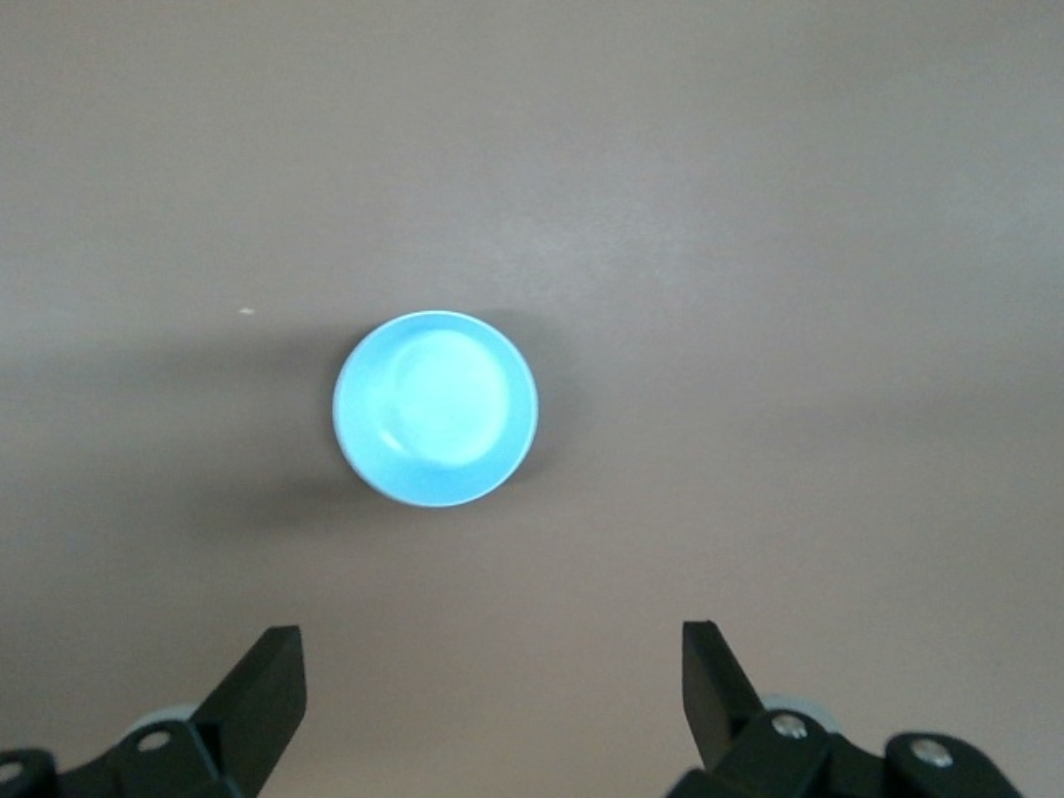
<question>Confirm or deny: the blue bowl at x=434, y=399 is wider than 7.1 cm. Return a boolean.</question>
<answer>true</answer>
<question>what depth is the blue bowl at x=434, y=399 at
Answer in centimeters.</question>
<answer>43</answer>
